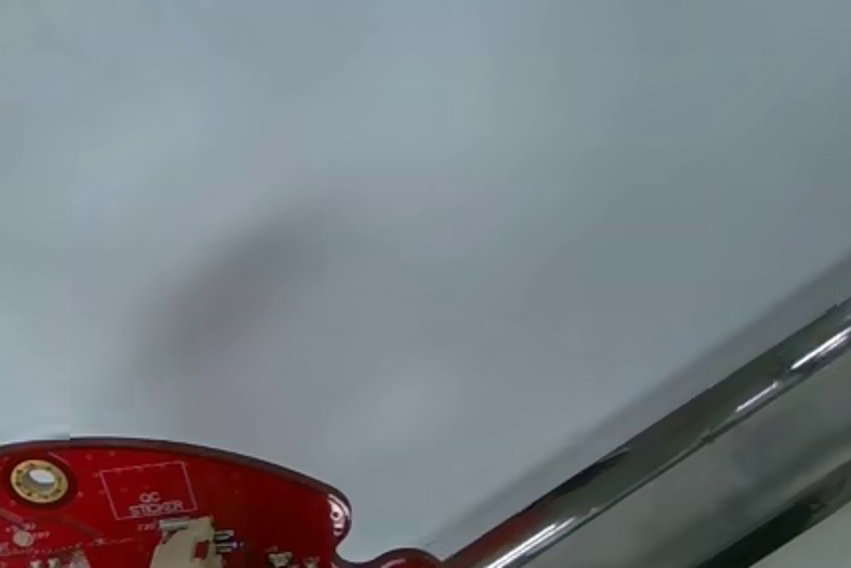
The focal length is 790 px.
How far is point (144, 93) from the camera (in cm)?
14.2
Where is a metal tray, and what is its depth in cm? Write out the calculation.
Location: (702, 433)
Opposite edges: (666, 419), (757, 561)
Size in the image = √((757 − 666)² + (561 − 419)²) = 169 px
Physical size ≈ 3.7 cm
Depth = focal length × physical size ÷ size in the image = 790 × 3.7 ÷ 169 = 17.3 cm
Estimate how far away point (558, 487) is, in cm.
19.5
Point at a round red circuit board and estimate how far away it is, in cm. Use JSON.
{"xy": [120, 555], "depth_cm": 9.4}
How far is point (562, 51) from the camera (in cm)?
15.2
